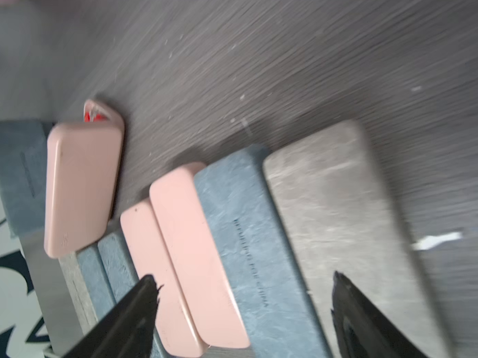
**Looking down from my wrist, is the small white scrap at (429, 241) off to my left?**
No.

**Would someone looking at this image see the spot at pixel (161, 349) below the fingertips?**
Yes.

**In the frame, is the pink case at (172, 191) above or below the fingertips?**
Above.

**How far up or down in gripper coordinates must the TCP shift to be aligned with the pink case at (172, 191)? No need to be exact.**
Down by 4 centimetres.

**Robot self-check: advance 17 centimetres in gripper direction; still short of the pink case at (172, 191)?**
No.

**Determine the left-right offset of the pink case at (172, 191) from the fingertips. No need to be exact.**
Left by 8 centimetres.

